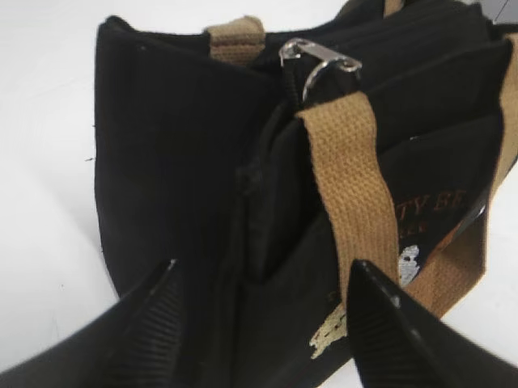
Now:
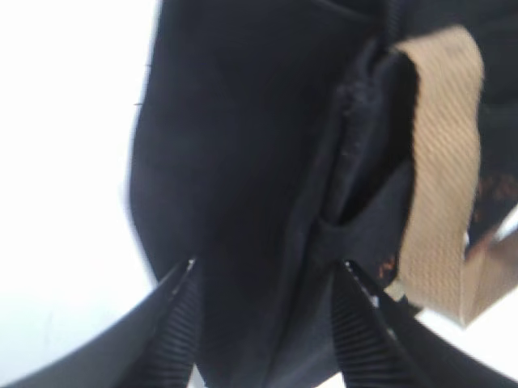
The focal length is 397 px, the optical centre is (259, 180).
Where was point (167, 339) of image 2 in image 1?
on the gripper
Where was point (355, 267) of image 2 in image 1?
on the gripper
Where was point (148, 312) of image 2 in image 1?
on the gripper
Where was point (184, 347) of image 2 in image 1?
on the gripper
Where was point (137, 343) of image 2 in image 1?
on the gripper
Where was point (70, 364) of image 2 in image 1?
on the gripper
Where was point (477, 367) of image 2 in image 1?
on the gripper
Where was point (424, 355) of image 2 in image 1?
on the gripper
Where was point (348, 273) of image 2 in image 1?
on the gripper
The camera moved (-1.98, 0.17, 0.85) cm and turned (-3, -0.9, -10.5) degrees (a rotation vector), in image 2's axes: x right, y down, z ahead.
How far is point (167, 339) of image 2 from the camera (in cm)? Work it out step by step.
Match in image 1: it moves with the camera, so can't triangulate
Depth by eye ≈ 8.4 cm
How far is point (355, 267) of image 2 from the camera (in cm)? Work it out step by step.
Match in image 1: it moves with the camera, so can't triangulate
Depth by eye ≈ 10.9 cm
